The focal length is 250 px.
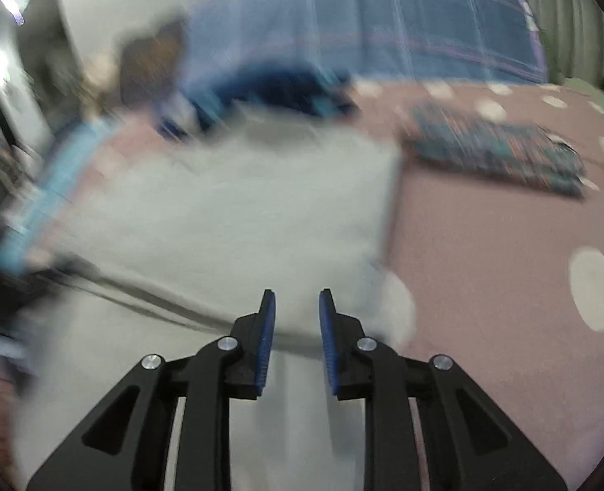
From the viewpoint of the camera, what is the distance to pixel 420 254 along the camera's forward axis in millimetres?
150

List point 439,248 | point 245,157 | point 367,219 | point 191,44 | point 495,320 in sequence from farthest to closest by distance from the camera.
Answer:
point 191,44
point 245,157
point 367,219
point 439,248
point 495,320

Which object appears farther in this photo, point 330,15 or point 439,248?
point 330,15

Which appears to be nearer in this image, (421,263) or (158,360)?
(158,360)

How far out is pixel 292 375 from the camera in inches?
4.77

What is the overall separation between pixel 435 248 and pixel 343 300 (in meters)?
0.071

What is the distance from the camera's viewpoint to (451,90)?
48.2 cm

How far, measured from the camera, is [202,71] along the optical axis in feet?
2.454

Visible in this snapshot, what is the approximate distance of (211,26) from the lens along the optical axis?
0.675 meters

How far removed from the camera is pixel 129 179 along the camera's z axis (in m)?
0.314

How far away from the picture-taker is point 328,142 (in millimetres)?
245

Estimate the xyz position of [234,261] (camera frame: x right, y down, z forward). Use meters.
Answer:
(-0.049, 0.012, 0.177)

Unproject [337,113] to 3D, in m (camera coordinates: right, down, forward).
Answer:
(0.051, -0.187, 0.321)

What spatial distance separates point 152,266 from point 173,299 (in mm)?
50

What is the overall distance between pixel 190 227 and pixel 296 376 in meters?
0.157

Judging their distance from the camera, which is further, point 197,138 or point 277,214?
point 197,138

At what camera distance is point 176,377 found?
0.065 metres

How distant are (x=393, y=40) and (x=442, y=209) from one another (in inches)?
30.34

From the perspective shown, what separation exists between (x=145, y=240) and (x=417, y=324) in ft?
0.777

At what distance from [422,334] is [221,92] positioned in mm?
343

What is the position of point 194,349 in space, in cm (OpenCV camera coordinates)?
(-6.7, 6.7, 13.9)

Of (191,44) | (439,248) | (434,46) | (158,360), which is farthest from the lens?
(191,44)

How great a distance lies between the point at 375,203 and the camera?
0.182 m
